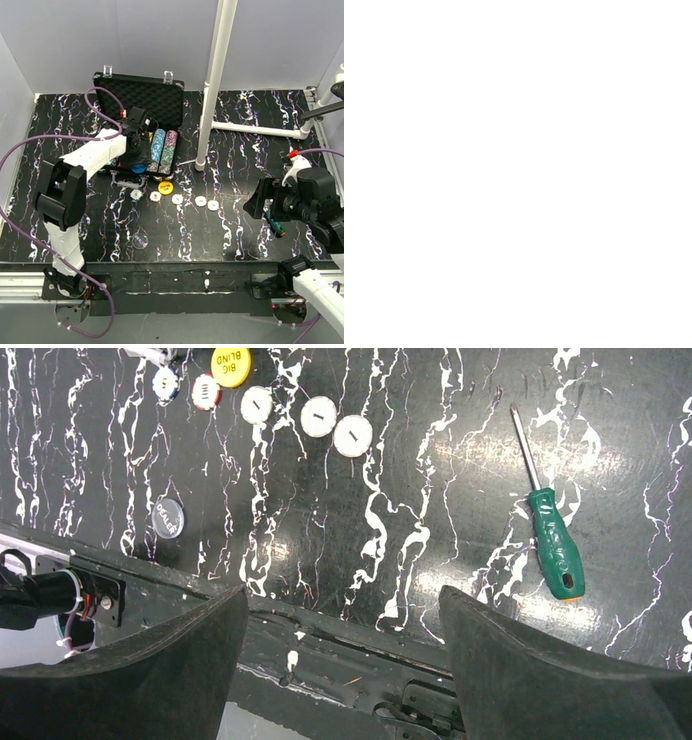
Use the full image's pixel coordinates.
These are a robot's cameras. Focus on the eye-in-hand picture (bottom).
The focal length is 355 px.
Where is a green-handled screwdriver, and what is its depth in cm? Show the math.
Position in the image: (551, 532)
Endpoints: (513, 404), (571, 599)
Size in the image = √((571 - 513)² + (599 - 404)²) = 203 px
Actual size ≈ 16.0 cm
Depth = focal length · actual size / size in the image = 355 · 16.0 / 203 = 28.0 cm
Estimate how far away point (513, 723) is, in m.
0.083
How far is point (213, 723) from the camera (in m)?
0.111
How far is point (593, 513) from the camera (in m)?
0.272
